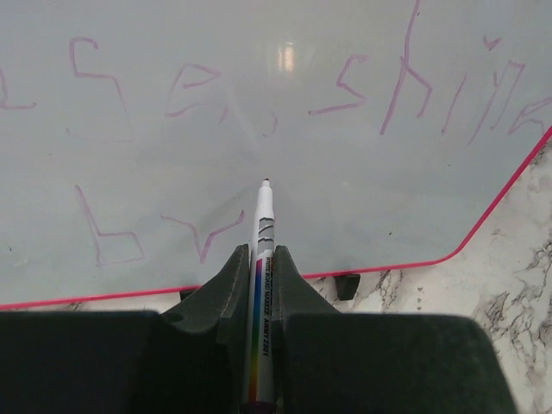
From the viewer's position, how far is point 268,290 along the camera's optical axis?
109 mm

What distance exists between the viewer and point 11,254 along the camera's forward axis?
8.36 inches

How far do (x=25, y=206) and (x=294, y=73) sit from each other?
0.165m

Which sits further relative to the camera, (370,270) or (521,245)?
(521,245)

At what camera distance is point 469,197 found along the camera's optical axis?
0.258 metres

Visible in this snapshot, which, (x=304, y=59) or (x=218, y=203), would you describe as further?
(x=218, y=203)

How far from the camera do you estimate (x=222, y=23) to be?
0.142 meters

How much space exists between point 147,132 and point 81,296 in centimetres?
16.2

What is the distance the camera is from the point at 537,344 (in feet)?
1.110

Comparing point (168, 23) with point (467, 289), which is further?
point (467, 289)

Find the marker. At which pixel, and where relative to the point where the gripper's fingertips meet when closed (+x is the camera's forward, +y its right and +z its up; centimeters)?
(263, 211), offset (1.8, -0.1, 1.9)

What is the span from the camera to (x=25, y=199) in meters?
0.185

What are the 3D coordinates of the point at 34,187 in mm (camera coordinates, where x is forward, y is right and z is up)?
(180, -132, 13)

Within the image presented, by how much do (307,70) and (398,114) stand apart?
0.062 m

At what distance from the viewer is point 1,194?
0.587ft

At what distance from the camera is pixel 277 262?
0.395 ft

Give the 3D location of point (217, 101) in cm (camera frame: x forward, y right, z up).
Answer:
(16.5, -3.0, 5.4)

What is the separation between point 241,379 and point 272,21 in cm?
13.8
